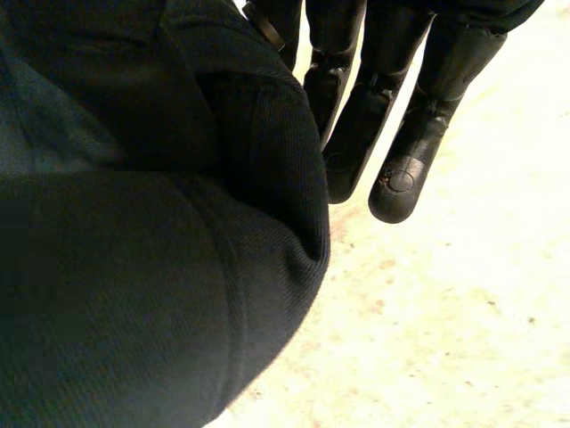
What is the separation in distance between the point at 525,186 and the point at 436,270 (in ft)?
0.742

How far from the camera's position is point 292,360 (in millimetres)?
736

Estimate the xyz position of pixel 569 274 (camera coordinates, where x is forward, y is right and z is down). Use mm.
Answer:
(600, 497, 109)

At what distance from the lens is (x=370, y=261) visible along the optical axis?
0.725 metres

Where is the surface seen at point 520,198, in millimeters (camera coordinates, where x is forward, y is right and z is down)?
(650, 446, -24)

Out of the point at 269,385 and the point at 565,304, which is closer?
the point at 565,304

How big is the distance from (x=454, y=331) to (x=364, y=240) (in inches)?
9.30

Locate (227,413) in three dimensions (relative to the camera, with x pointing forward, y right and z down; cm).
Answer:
(74.8, -11.7, 43.4)

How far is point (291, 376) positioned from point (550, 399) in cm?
45.1

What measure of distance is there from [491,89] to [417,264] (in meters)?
0.387

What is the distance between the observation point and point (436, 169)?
0.719 metres

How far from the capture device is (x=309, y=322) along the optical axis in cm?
74.1

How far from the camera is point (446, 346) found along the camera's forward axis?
0.642 meters

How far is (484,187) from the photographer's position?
67.7 centimetres

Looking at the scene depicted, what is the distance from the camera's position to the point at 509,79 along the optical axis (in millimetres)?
699

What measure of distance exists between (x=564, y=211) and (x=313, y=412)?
60.2 cm

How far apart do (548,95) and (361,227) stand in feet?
1.425

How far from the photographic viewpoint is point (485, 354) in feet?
2.025

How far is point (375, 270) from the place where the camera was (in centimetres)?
71.6
